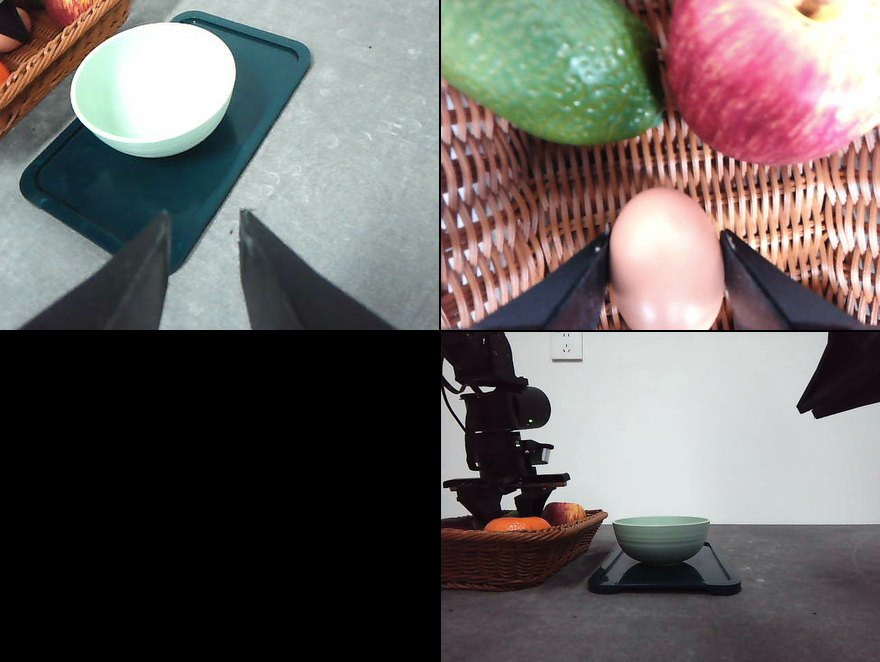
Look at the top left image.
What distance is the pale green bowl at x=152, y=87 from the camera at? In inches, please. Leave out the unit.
14.6
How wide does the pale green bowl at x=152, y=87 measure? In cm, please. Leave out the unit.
12.6
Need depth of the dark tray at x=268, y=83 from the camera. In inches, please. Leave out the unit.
15.4
